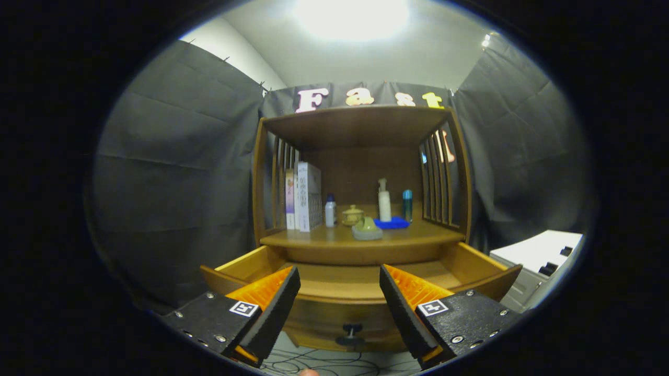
Input: Distance of the point at (x=297, y=213) from the lens?
Output: About 57.5 cm.
Input: Depth to the small white bottle at (x=330, y=211), please. Not visible? Then just say "absent".
Output: About 59.4 cm.
Input: Locate a wooden cabinet with one point. Not visible? Then just say "absent".
Output: (x=361, y=119)
Input: Looking at this photo, would you say the point at (x=259, y=98) is nearer to the camera than the lidded cup at (x=353, y=214)? (Y/N)
Not visible? Then just say "absent".
Output: N.
Input: depth from camera for the white pump bottle at (x=384, y=200)
Not visible? Then just say "absent".
Output: About 61.1 cm.
Input: Say whether the point at (x=430, y=177) sits closer to the lens than the point at (x=473, y=183) does. (Y/N)
Output: Y.
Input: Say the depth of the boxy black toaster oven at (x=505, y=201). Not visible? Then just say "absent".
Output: absent
